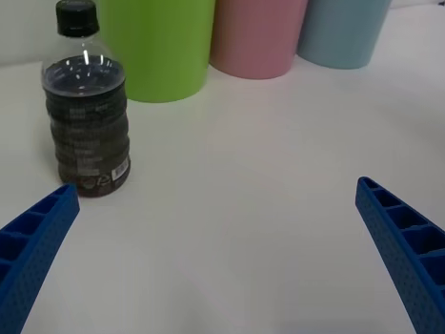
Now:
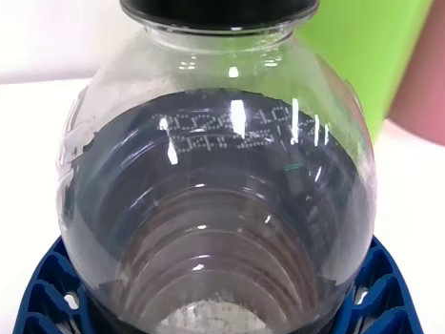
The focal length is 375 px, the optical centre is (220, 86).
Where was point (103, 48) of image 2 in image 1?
[22, 40]
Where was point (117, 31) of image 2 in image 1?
[32, 27]
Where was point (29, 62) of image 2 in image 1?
out of view
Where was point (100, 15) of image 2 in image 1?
[18, 17]
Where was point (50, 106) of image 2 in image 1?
out of view
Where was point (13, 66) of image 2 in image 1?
out of view
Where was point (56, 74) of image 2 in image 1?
out of view
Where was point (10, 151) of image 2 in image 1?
out of view
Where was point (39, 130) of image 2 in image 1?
out of view
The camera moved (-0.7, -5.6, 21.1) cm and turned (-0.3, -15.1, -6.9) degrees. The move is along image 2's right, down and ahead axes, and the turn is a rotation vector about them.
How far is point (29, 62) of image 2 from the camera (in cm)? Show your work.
In image 1: out of view, so can't triangulate
Depth by eye ≈ 38.6 cm
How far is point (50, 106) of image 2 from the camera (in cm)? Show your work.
In image 1: out of view, so can't triangulate
Depth by eye ≈ 36.5 cm
